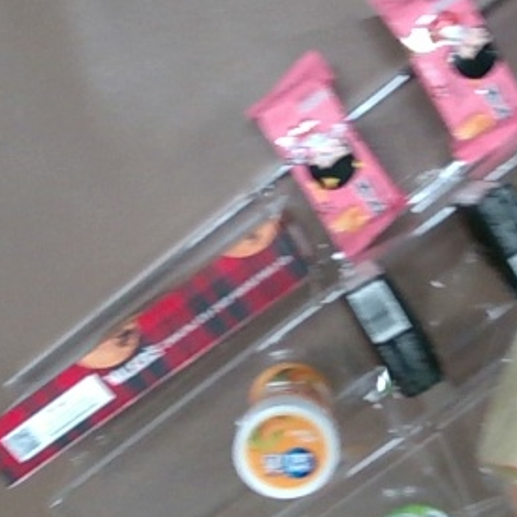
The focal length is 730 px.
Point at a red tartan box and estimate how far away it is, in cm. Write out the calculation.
Location: (155, 343)
Edge pixels: (121, 322), (162, 381)
Apparent size = √((162 − 121)² + (381 − 322)²) = 72 px
Real size ≈ 4.4 cm
Depth = focal length × real size ÷ apparent size = 730 × 4.4 ÷ 72 = 44.6 cm
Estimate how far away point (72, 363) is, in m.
0.441
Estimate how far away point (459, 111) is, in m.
0.457
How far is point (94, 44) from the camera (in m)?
0.508
